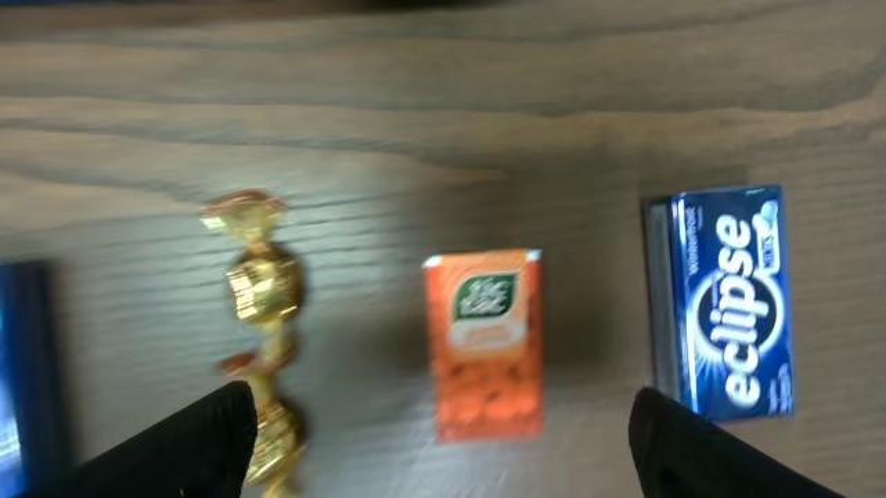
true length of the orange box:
6.4 cm.
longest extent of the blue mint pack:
7.6 cm.
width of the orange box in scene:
3.8 cm.
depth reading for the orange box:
15.1 cm.
